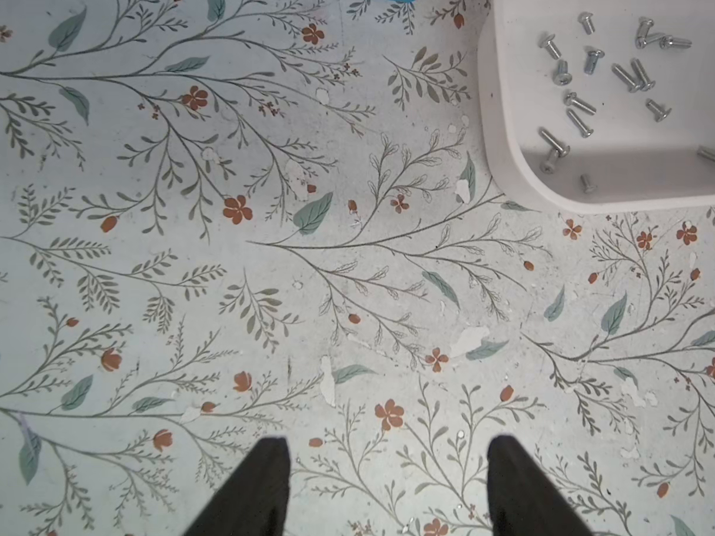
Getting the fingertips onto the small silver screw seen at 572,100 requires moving 13 centimetres to the right, 4 centimetres up and 24 centimetres forward.
